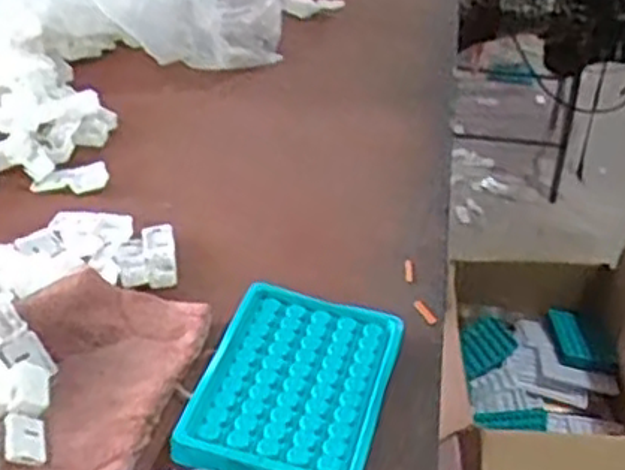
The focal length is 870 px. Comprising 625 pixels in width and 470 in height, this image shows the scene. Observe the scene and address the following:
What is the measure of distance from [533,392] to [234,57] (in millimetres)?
840

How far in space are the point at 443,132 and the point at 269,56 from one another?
0.642 ft

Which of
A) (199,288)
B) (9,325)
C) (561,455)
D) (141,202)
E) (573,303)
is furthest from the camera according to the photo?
(573,303)

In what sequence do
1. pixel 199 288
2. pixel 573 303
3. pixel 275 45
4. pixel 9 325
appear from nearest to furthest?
pixel 9 325 < pixel 199 288 < pixel 275 45 < pixel 573 303

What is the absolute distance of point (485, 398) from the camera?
4.459 ft

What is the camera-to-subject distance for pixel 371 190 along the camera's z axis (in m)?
0.62

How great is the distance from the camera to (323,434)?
44.7 centimetres

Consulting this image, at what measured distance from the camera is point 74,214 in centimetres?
61.4

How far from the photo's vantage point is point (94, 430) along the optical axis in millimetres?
445

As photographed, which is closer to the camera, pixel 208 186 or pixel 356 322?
pixel 356 322

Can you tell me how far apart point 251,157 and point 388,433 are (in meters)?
0.28

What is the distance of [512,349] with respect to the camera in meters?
1.45

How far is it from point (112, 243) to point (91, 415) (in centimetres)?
16.5

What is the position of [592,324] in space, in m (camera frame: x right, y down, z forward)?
(0.468, 0.148, 1.434)

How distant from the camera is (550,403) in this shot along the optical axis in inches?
54.31

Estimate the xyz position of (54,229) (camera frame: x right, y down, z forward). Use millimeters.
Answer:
(-178, -3, 605)

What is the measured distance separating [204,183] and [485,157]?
4.699 feet

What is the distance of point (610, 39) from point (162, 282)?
1.42 meters

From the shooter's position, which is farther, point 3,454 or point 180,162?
point 180,162

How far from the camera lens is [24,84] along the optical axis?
72.1cm

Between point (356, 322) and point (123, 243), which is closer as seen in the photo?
point (356, 322)

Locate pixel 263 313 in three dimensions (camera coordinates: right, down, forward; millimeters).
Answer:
(-29, 47, 515)

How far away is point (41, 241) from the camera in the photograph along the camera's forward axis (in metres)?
0.58
